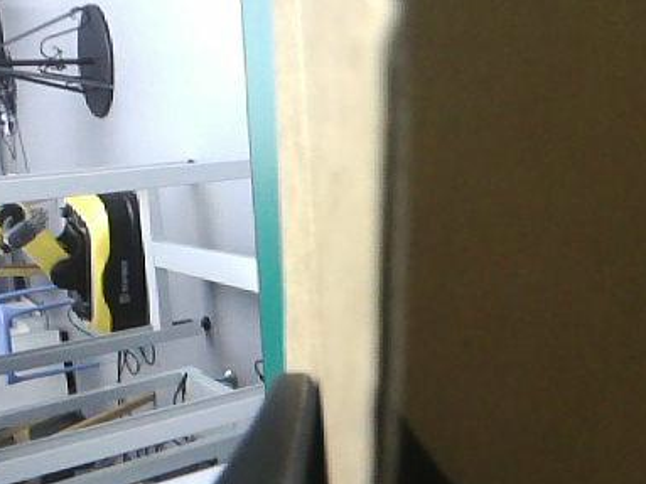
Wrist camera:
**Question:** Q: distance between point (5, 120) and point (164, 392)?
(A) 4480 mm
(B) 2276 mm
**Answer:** (B) 2276 mm

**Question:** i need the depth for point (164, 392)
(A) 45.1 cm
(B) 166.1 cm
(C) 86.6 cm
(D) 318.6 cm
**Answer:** (D) 318.6 cm

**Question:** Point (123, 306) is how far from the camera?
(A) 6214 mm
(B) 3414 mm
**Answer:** (B) 3414 mm

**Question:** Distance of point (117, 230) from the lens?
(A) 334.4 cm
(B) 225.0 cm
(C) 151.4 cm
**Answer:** (A) 334.4 cm

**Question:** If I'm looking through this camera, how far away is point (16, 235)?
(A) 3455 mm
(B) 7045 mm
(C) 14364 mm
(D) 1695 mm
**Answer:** (A) 3455 mm

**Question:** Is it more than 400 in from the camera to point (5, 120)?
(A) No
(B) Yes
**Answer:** (A) No

